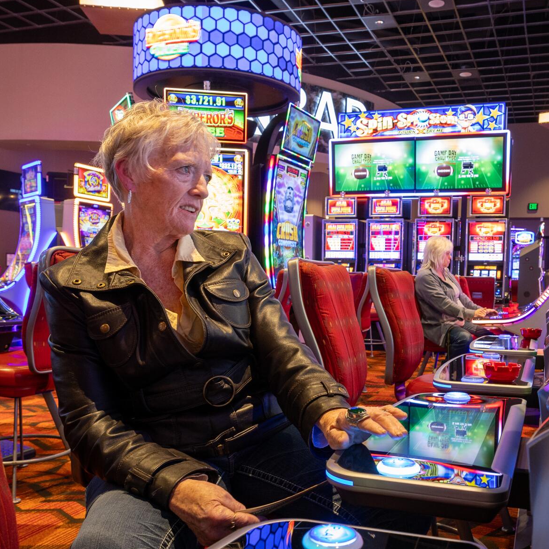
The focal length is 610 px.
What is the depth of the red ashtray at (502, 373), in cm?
151.4
